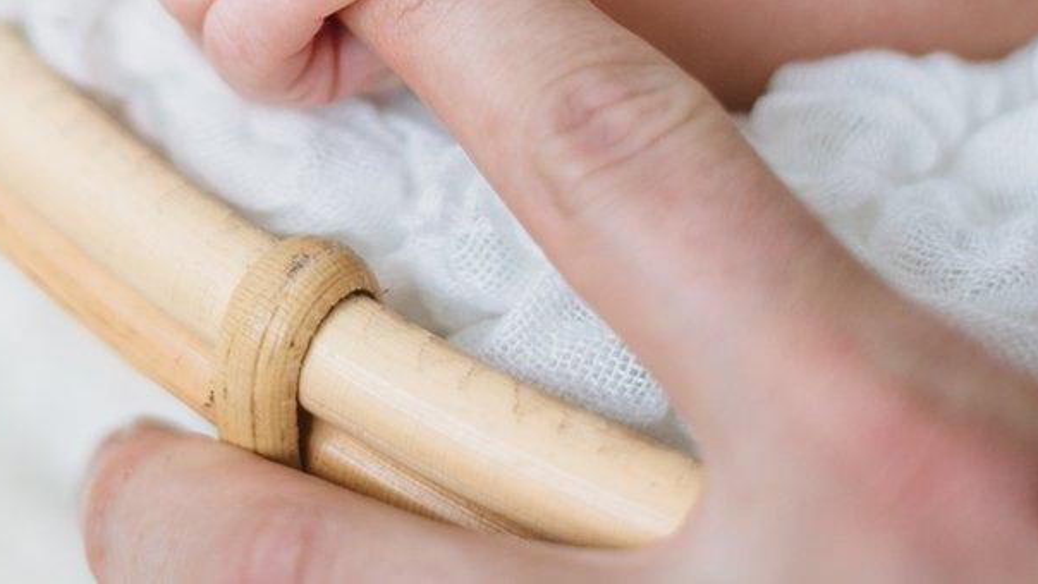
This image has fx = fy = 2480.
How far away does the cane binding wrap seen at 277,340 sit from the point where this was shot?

0.266 m

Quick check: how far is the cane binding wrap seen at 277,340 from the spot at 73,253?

0.041 m

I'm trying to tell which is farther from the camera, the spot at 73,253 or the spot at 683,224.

the spot at 73,253

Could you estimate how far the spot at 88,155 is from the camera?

0.295 m

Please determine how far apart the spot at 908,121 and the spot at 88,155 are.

0.106 m

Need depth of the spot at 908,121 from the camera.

0.325 m

